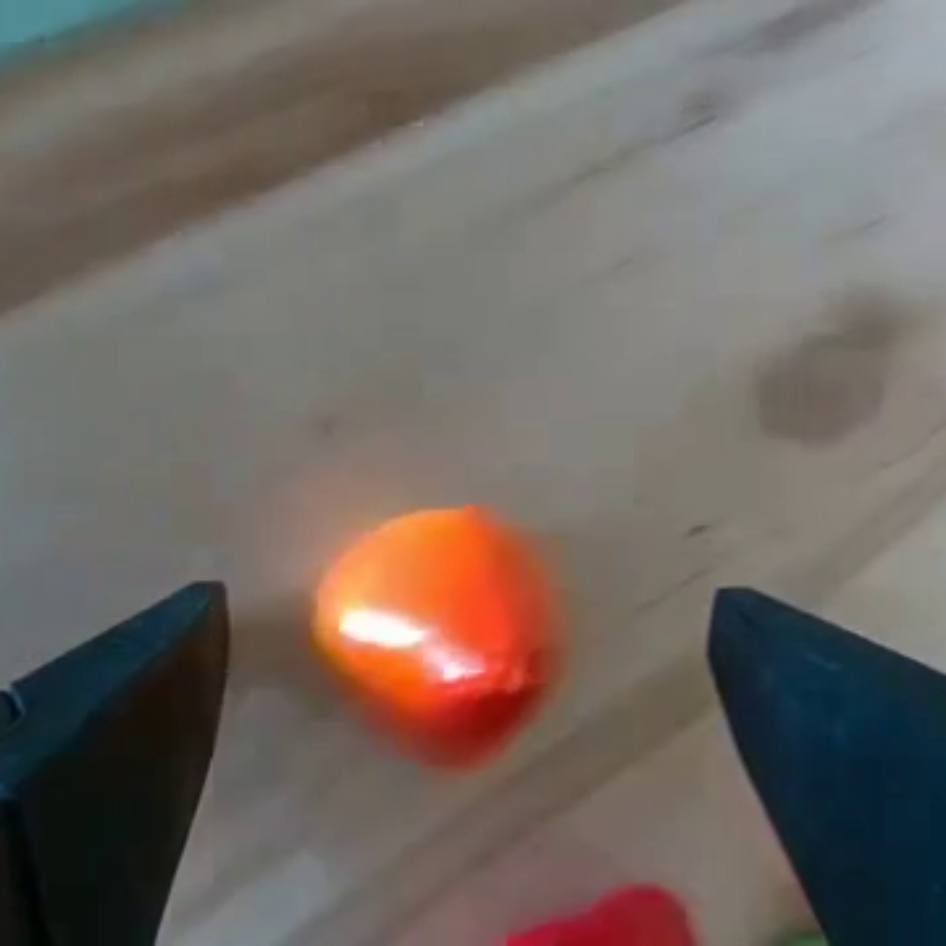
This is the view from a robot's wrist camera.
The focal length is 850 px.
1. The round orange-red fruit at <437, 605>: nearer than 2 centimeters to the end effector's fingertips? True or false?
true
